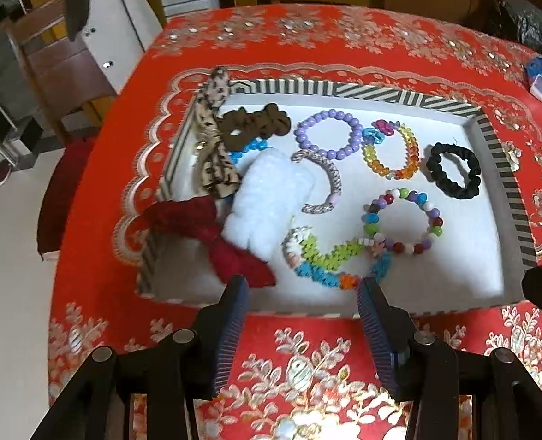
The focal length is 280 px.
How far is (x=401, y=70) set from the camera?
1.094ft

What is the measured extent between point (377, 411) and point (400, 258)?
0.128 meters

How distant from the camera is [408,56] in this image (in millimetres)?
351

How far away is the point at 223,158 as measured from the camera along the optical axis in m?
0.248

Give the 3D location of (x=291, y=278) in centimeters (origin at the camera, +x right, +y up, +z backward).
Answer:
(1.5, -4.6, -21.8)

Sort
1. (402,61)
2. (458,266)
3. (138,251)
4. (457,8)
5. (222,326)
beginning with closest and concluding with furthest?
(222,326)
(458,266)
(138,251)
(402,61)
(457,8)

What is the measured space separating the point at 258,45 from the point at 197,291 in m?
0.356

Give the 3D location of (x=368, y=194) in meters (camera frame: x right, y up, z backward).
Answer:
(0.088, 0.023, -0.246)

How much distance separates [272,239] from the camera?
7.92 inches

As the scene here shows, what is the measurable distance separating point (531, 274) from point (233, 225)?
18.7 centimetres

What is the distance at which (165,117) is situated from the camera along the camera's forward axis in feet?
1.026

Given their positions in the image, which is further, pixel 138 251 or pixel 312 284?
pixel 138 251

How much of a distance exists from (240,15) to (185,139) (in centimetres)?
35.4

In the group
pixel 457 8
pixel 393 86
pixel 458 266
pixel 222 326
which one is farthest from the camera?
pixel 457 8

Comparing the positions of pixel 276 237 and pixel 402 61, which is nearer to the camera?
pixel 276 237

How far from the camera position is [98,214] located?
0.855 feet

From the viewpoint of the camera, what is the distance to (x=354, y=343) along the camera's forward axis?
19.4cm

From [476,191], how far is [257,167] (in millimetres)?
215

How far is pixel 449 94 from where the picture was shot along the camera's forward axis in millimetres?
311

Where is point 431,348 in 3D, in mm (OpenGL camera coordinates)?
(45, -38, -66)

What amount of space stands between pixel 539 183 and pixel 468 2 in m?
0.837

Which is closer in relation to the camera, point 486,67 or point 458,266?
point 458,266

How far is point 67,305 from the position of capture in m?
0.219
